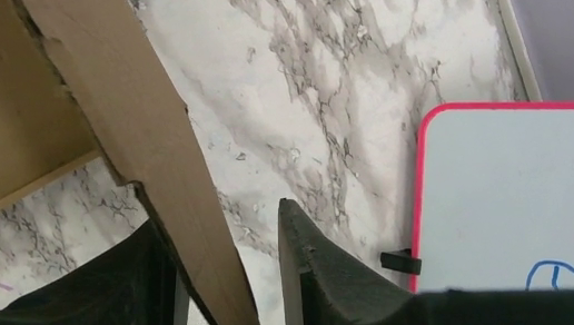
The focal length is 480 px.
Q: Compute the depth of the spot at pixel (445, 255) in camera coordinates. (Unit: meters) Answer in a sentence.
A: Seen from the camera, the spot at pixel (445, 255) lies at a depth of 0.397 m.
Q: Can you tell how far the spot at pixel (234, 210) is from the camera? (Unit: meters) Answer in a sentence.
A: The distance from the camera to the spot at pixel (234, 210) is 0.369 m.
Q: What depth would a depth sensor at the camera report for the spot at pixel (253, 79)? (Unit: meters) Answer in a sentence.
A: The camera's distance to the spot at pixel (253, 79) comes out to 0.373 m.
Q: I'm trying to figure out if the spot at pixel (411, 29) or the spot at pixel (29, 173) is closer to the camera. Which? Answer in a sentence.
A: Looking at the spot at pixel (411, 29) and the spot at pixel (29, 173), what sits nearer the lens is the spot at pixel (29, 173).
